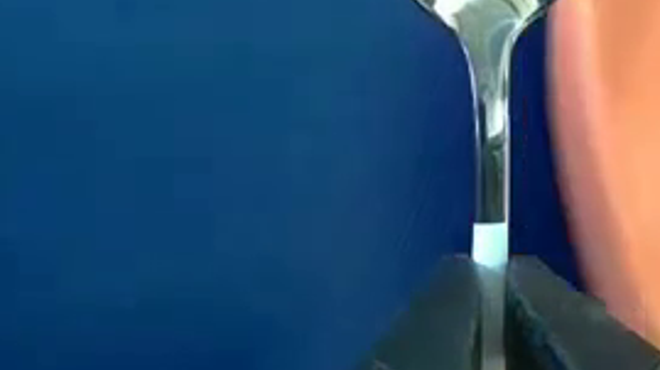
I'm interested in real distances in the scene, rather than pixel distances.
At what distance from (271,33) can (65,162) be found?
5.0cm

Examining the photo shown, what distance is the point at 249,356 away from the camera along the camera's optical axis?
0.491ft

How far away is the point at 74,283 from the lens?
14.1 centimetres

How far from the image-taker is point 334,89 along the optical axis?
0.171 metres

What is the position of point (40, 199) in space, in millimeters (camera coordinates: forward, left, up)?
(142, 49, -2)

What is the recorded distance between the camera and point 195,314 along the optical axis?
0.485ft

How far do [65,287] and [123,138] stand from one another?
0.094 ft

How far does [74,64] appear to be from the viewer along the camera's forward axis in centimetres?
15.0

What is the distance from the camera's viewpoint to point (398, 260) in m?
0.166

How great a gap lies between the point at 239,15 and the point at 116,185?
1.75 inches

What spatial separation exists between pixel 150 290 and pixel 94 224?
0.050ft

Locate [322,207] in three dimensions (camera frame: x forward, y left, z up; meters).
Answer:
(0.163, 0.001, -0.004)

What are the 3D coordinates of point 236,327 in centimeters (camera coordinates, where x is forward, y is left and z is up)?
(15.0, 1.7, -2.6)

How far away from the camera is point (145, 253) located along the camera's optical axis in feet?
0.481

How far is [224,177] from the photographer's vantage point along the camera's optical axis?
15.6 centimetres

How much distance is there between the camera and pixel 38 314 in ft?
0.452

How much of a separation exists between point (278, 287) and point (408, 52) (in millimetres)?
63

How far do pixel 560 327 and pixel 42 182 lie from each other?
0.320ft
